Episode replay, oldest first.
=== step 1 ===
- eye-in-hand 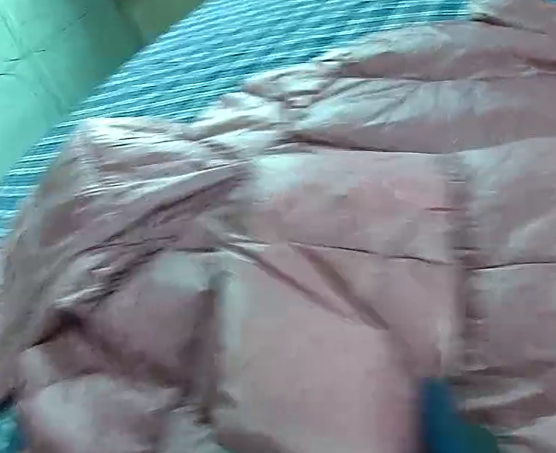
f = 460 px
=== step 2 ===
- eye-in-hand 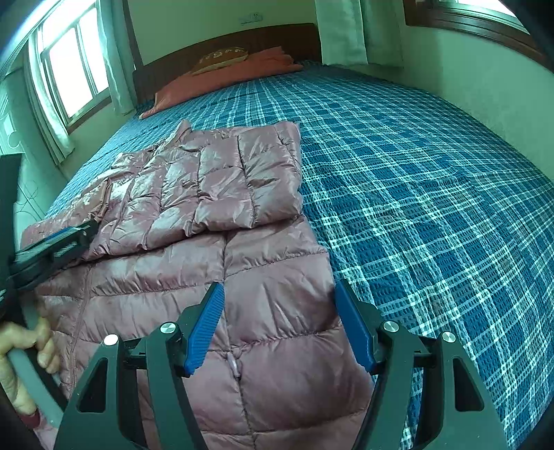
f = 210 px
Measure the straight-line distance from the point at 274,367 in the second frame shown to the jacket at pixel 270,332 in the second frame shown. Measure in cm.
2 cm.

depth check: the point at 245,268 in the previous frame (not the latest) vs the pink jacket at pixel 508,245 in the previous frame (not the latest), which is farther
The point at 245,268 in the previous frame (not the latest).

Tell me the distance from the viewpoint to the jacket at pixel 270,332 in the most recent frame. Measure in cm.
12 cm.

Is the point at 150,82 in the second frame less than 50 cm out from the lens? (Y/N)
N.

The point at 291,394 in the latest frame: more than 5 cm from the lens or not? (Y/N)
Y.

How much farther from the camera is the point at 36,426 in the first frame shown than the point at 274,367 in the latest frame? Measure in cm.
4 cm.

